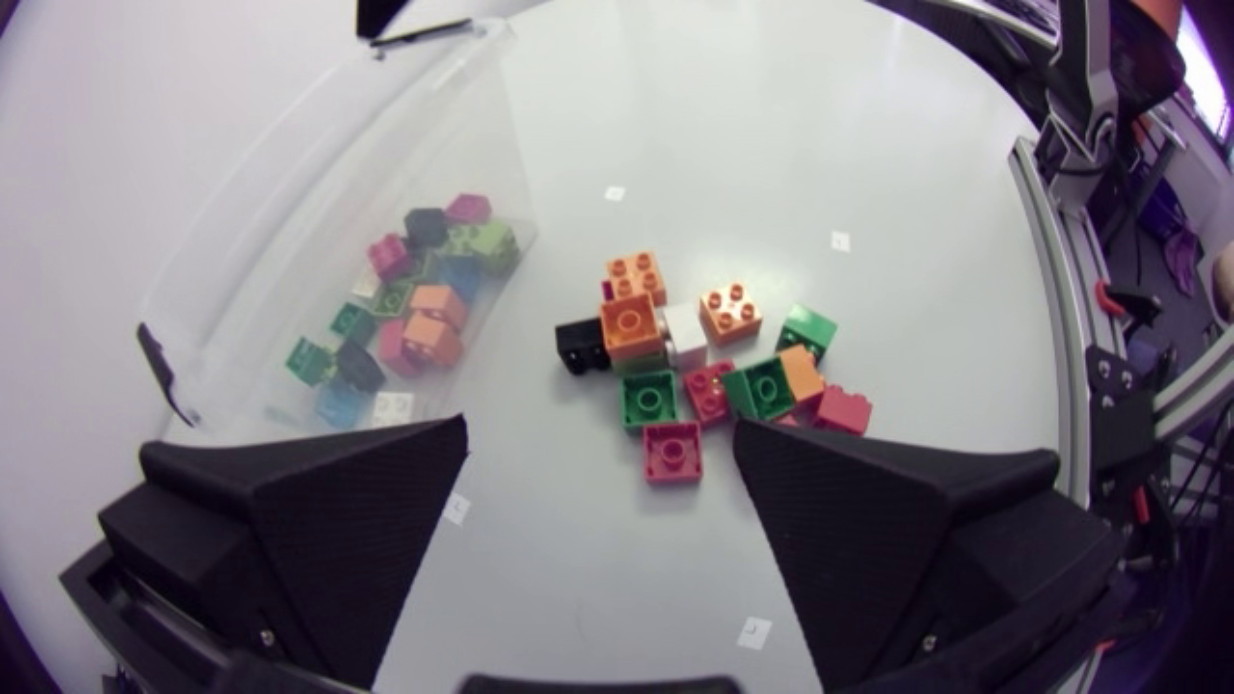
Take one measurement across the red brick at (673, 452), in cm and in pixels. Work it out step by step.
Actual size ≈ 3.2 cm
Endpoints: (645, 454), (701, 451)
Size in the image = √((701 − 645)² + (454 − 451)²) = 56 px
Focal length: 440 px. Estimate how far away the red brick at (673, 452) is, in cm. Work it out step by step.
Depth = focal length × actual size ÷ size in the image = 440 × 3.2 ÷ 56 = 25.1 cm
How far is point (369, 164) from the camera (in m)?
0.167
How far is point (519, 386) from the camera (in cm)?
29.4
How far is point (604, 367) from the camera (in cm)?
28.5
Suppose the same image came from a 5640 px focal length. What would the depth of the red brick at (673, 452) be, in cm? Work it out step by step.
Depth = focal length × actual size ÷ size in the image = 5640 × 3.2 ÷ 56 = 322.3 cm
